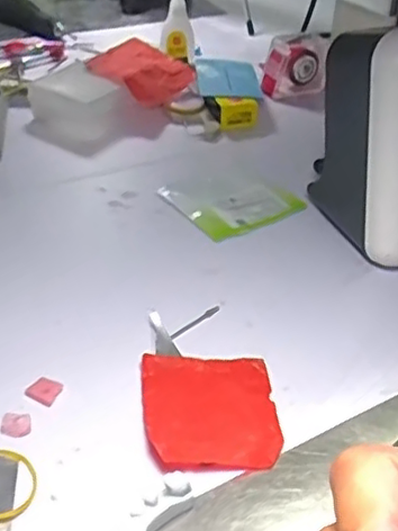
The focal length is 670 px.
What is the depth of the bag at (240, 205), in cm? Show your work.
Opposite edges: (158, 190), (305, 207)
True size ≈ 11.7 cm
Apparent size = √((305 − 158)² + (207 − 190)²) = 148 px
Depth = focal length × true size ÷ apparent size = 670 × 11.7 ÷ 148 = 53.0 cm
